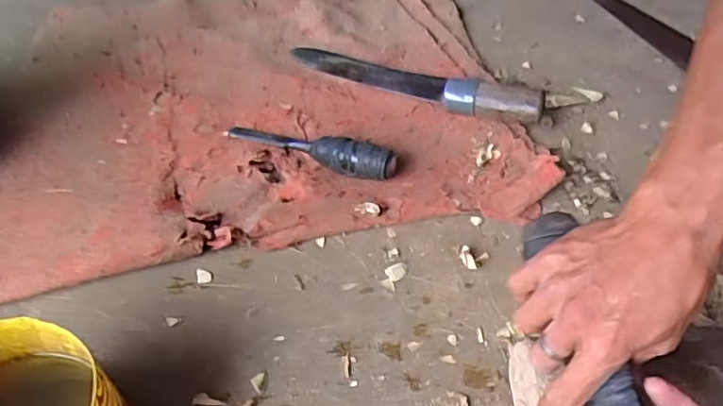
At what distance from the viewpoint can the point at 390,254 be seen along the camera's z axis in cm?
54.6

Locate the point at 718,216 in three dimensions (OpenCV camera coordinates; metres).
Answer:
(0.187, 0.007, 0.301)

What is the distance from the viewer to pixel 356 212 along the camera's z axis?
556 millimetres

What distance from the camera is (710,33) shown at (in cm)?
31.2

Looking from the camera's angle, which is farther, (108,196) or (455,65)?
(455,65)

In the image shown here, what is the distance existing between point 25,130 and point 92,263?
24.1 cm

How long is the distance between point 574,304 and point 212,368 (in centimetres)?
29.9

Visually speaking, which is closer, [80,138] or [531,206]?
[531,206]

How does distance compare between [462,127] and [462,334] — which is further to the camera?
[462,127]

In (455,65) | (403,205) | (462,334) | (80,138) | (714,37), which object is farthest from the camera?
(455,65)

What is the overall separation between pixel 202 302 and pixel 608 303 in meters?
0.345

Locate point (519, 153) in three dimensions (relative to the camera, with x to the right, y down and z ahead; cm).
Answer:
(16.7, -5.2, 61.0)

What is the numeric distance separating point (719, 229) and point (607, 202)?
284 mm

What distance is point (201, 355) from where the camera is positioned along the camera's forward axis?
0.485 meters

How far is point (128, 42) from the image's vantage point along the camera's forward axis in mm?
771

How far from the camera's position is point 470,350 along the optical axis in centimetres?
48.5

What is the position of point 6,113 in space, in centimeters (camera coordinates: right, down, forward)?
(-41.8, -10.5, 67.7)

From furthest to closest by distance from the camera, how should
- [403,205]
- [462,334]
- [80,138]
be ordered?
[80,138] > [403,205] > [462,334]

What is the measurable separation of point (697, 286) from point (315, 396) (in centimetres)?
28.8

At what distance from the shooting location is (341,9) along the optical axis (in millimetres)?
795

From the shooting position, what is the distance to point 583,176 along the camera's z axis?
1.970 feet

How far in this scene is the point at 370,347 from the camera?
1.603 feet
